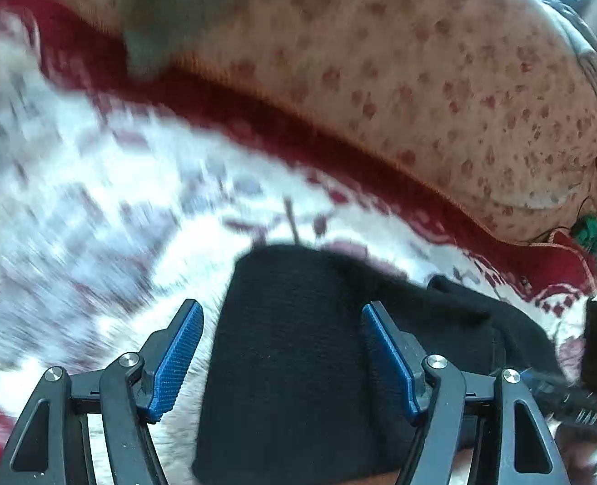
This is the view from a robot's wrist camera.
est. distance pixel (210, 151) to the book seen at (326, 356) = Not visible.
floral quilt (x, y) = (444, 77)
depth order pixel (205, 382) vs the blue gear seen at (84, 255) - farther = Blue gear not found.
